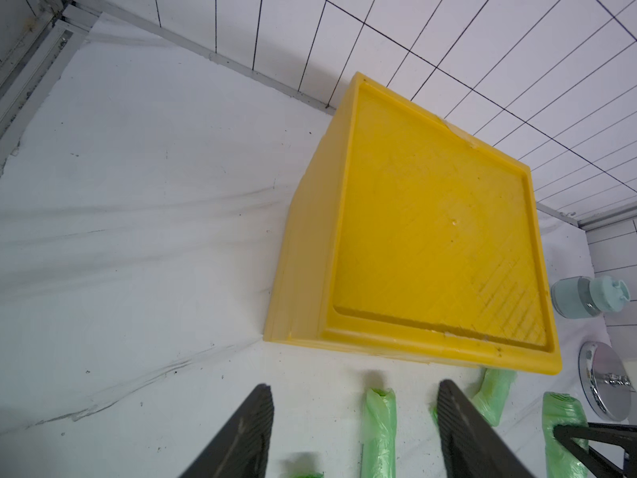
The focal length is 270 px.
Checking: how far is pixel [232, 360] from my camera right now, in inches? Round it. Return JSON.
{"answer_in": 13}
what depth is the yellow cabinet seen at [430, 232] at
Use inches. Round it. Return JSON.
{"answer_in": 7}
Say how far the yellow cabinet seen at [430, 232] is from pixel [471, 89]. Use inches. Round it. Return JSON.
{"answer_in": 15}
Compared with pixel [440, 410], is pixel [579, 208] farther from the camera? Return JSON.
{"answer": true}
